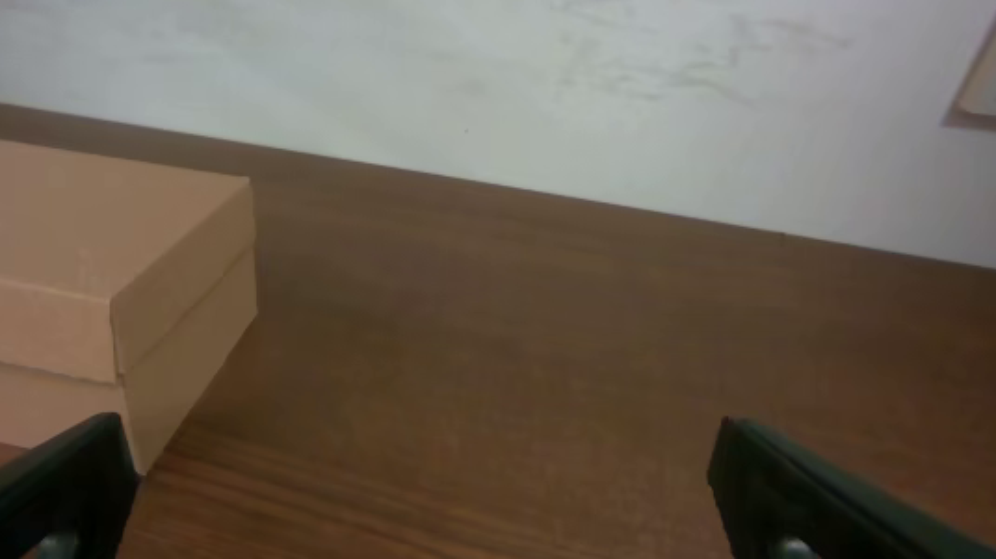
Operator: my fingertips and the box at column 49, row 301: how far apart, in millimeters? Format: JSON
Robot: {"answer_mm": 207}
